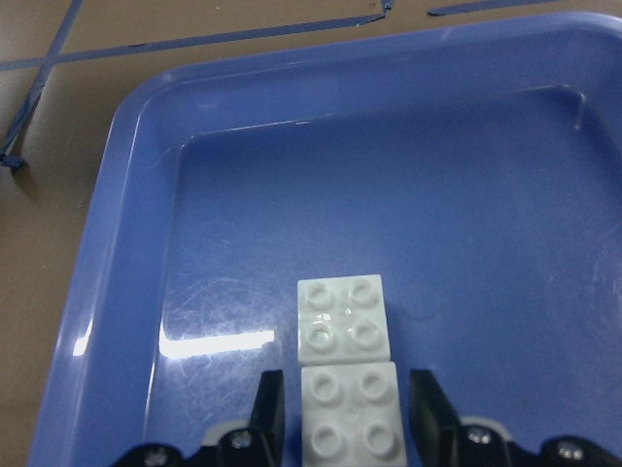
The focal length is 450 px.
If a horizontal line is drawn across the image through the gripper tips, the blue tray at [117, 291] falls above it.
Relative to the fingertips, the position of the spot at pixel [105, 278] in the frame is higher.
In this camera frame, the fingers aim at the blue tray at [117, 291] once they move up.
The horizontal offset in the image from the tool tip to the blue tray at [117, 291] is 0.091 m left.
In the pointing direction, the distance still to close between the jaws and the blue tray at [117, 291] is 0.025 m.
